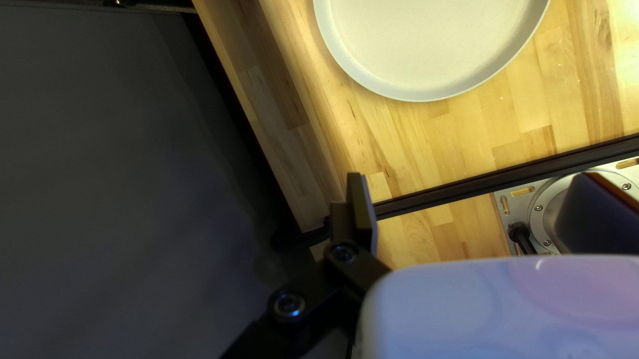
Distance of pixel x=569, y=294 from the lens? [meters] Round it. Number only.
0.07

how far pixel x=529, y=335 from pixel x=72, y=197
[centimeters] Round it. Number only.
40

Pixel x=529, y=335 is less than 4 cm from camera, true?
no

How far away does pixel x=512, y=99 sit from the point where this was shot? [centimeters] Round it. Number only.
42

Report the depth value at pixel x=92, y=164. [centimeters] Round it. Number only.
38

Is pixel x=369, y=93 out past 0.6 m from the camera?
no

